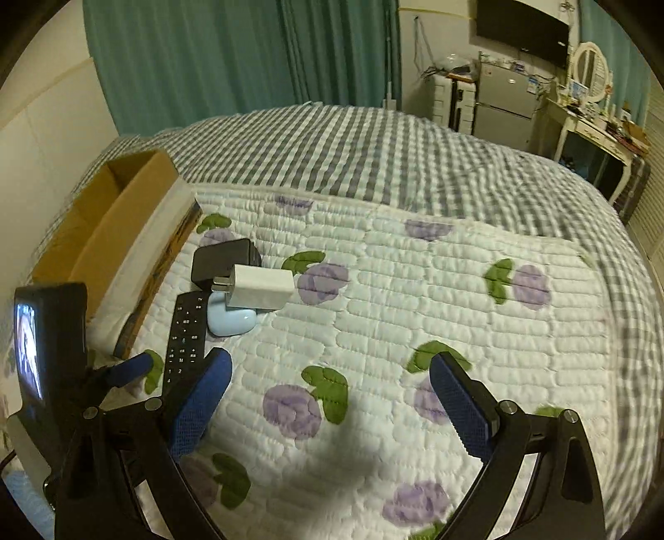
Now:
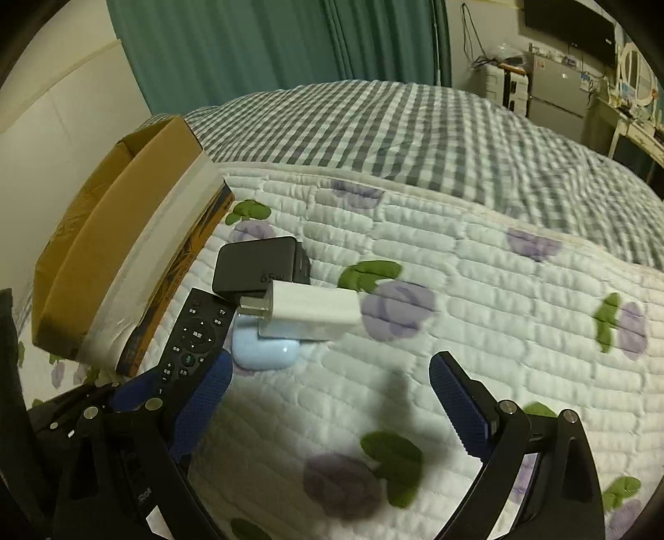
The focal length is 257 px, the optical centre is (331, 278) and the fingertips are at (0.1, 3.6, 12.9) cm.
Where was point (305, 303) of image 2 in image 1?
[258, 279]
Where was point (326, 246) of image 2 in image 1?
[272, 244]
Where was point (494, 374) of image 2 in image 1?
[395, 321]
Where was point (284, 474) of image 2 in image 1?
[250, 406]
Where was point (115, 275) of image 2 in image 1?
[116, 272]
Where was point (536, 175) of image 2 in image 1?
[446, 177]
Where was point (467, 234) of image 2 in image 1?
[374, 227]
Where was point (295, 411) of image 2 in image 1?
[255, 360]
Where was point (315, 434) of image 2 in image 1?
[269, 373]
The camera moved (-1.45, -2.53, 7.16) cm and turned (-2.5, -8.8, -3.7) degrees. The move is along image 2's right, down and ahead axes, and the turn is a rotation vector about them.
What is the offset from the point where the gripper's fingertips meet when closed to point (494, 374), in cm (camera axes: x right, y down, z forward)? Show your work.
In image 1: (395, 321)
Lens distortion: too large to triangulate
Estimated depth ≈ 11.8 cm
Right of the camera ≈ 9.3 cm
Down from the camera ≈ 5.5 cm
Offset = (right, down, depth) − fingertips = (9.3, 5.5, 11.8) − (0.1, 3.6, 12.9) = (9.2, 1.9, -1.1) cm
Between the fingers? no
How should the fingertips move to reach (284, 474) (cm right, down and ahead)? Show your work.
In image 1: (250, 406)
Lens distortion: too large to triangulate
Estimated depth ≈ 11.7 cm
Right of the camera ≈ -2.7 cm
Down from the camera ≈ 11.5 cm
Offset = (right, down, depth) − fingertips = (-2.7, 11.5, 11.7) − (0.1, 3.6, 12.9) = (-2.8, 7.9, -1.2) cm
Between the fingers? no
